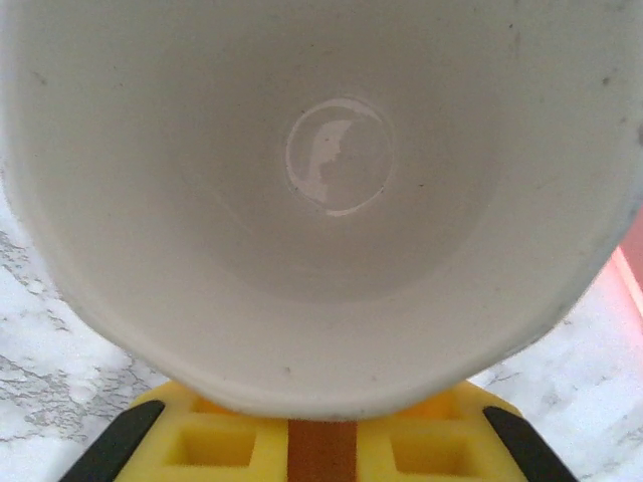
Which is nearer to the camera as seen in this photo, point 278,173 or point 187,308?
point 187,308

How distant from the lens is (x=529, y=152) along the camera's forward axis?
0.223 ft

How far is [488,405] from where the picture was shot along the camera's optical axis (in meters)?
0.064

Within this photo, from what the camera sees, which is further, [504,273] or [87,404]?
[87,404]

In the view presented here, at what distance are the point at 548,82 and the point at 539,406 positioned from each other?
0.670 feet

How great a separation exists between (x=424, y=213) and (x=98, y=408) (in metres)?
0.171

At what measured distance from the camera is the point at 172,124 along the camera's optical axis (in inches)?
3.46

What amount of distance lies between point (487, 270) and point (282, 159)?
94mm

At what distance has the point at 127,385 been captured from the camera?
6.99 inches

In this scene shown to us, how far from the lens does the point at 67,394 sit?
17.4 centimetres

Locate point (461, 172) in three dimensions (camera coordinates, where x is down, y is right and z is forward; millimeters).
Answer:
(-15, 33, 90)

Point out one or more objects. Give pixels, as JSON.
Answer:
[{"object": "pink mug", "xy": [322, 301]}]

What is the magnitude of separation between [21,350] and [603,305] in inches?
11.10

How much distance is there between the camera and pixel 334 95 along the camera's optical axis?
13.7 cm

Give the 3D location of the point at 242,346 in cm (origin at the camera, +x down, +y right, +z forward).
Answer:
(1.6, -1.2, 6.0)

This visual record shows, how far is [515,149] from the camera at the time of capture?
72 mm

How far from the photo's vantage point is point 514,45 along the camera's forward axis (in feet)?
0.229
